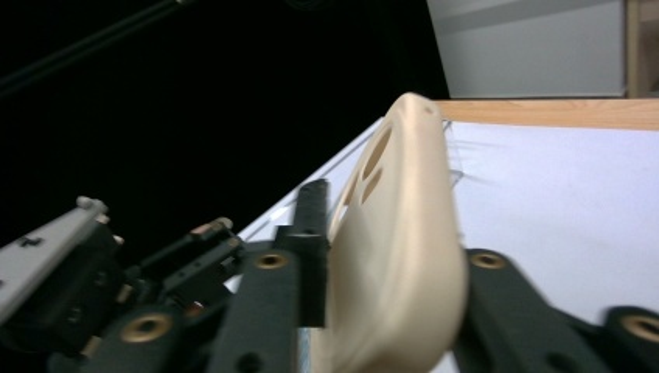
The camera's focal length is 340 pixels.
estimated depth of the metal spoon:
not in this picture
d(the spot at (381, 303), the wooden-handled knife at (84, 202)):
not in view
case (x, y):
(397, 249)
